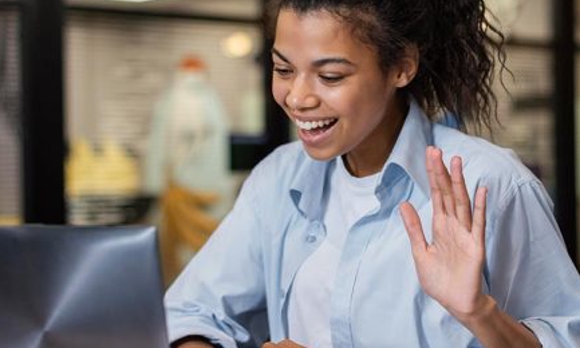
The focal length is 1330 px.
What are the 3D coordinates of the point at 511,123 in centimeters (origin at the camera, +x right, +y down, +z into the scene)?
(107, -24, 641)

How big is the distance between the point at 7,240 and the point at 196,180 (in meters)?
3.74

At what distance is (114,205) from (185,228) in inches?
12.3

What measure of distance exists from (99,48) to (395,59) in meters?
3.04

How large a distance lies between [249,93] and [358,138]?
11.1ft

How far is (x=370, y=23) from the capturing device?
216 centimetres

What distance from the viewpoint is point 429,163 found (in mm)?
1865

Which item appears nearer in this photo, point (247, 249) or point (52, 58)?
point (247, 249)

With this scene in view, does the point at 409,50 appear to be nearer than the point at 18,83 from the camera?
Yes

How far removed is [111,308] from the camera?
1.49m

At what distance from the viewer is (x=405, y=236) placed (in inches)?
84.1

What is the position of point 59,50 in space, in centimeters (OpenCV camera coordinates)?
(-86, -46, 494)

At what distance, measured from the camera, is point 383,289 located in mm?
2140

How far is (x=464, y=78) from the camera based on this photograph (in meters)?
2.31

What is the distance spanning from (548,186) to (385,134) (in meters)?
4.52

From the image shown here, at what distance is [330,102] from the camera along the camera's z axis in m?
2.12

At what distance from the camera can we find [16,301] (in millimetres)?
1585

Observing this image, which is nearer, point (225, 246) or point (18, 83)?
point (225, 246)

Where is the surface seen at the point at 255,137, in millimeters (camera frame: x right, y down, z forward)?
(-145, -153, 5517)

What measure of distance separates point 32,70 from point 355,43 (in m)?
2.93

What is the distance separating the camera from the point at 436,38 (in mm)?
2271

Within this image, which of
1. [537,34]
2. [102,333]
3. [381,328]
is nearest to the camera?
[102,333]

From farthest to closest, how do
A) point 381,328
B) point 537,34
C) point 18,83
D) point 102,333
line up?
point 537,34 → point 18,83 → point 381,328 → point 102,333
